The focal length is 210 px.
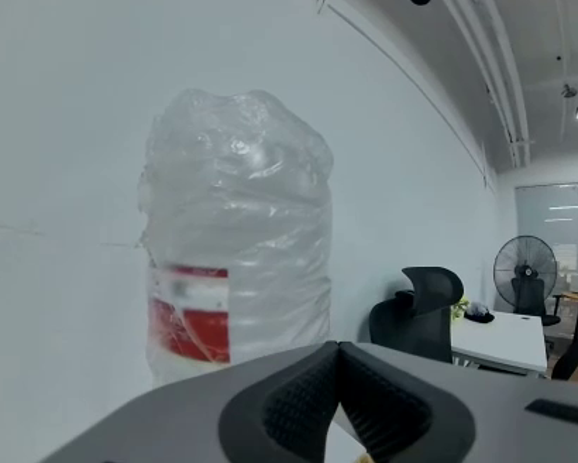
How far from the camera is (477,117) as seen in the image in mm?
1732

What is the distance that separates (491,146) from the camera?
2.162 metres

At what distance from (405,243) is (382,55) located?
88.8 cm

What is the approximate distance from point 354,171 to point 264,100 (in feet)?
1.635

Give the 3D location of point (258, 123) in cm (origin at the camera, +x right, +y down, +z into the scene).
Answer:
(-3.1, -10.3, 19.6)

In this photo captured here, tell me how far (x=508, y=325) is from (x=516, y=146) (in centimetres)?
248.7

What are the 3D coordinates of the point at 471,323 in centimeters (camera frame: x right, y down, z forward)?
(116.4, 61.3, 99.3)

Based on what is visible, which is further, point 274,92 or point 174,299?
point 274,92

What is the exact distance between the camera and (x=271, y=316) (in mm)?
210

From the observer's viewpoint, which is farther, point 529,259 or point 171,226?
point 529,259

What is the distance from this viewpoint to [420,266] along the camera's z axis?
0.860 meters

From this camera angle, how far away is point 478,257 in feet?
4.867

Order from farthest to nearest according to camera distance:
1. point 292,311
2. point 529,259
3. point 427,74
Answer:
1. point 529,259
2. point 427,74
3. point 292,311

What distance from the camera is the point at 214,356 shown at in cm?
19.0

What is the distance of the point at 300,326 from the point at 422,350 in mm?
726

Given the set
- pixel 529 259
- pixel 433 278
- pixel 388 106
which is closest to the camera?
pixel 433 278

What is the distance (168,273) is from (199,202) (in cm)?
7.9

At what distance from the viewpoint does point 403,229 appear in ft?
2.580

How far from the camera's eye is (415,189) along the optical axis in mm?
845

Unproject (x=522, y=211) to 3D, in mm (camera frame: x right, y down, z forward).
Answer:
(3713, -382, 2177)

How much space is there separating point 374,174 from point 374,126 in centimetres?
19.3

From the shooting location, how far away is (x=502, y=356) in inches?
20.72

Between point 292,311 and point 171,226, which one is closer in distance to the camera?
point 171,226
